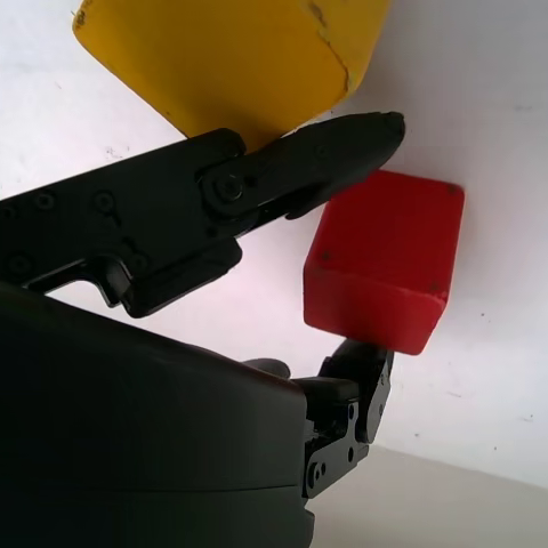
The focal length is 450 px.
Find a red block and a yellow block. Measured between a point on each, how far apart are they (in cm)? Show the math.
Red block: at (383, 264), depth ≈ 14.6 cm
Yellow block: at (234, 57), depth ≈ 8.8 cm
Offset across the image ≈ 5.9 cm
Depth offset = 14.6 − 8.8 = 5.8 cm
Straight-line distance = √(offset across the image² + depth offset²) = √(5.9² + 5.8²) = 8.3 cm
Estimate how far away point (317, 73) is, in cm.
8.9
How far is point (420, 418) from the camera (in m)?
0.366
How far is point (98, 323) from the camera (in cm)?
6.0
